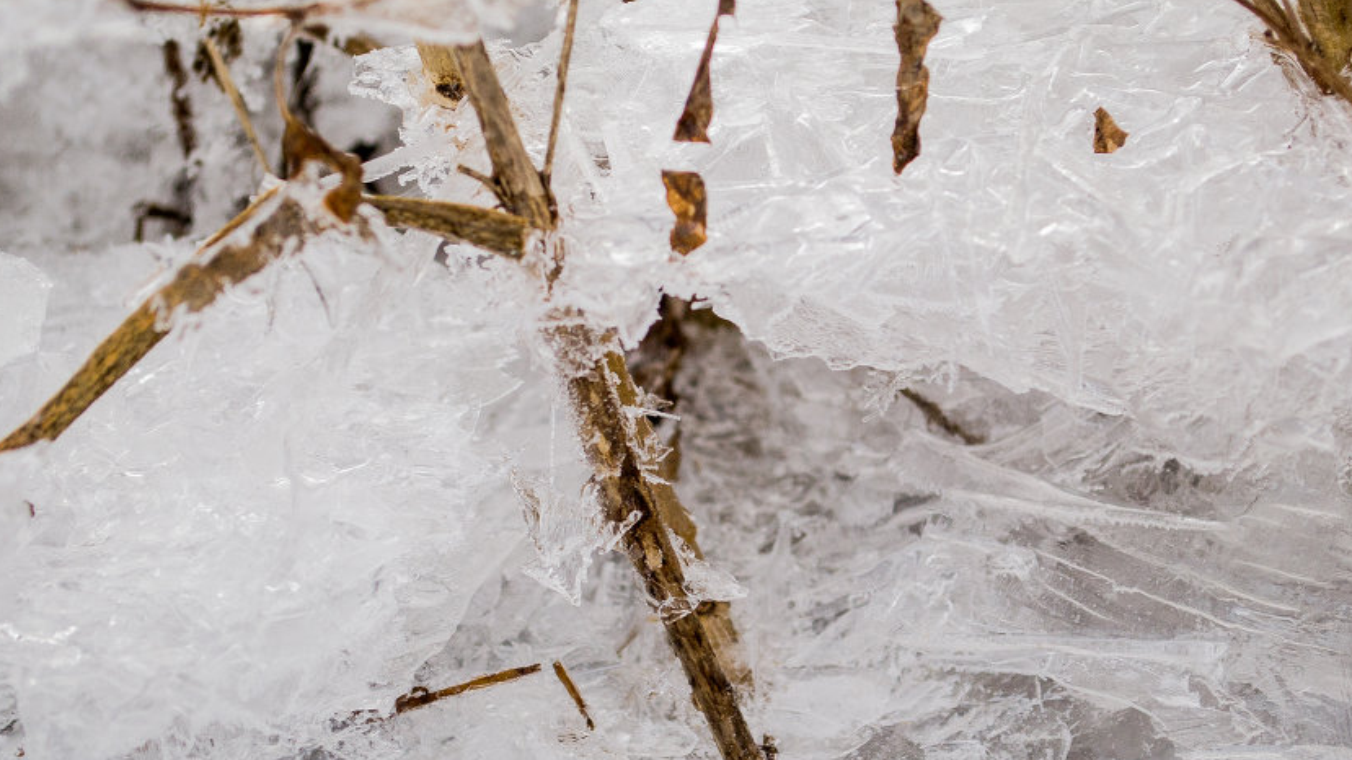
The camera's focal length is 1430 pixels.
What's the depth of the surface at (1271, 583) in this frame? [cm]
Approximately 31.6 cm.
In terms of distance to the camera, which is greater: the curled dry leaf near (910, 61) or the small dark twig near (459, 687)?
The small dark twig.
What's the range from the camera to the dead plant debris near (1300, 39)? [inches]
Roughly 10.7 in.
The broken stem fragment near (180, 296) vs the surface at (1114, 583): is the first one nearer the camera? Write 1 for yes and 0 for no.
1
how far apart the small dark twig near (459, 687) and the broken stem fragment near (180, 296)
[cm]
Close to 11.0 cm.
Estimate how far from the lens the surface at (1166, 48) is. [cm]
I'd say 30.4 cm.
